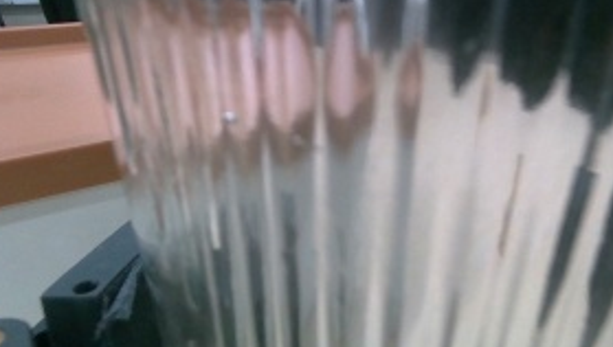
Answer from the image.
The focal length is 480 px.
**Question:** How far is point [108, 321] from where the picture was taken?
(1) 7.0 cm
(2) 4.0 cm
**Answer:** 1

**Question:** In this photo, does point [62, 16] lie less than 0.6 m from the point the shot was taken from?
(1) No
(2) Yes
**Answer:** 1

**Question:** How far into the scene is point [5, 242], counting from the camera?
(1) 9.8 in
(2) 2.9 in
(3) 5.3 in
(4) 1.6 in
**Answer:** 3

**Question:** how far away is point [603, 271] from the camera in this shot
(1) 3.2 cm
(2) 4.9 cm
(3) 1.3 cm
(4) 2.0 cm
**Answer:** 2

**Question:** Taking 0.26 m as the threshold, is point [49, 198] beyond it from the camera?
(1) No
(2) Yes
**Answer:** 1

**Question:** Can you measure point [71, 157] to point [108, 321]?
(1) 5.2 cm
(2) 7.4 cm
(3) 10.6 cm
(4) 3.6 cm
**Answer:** 2

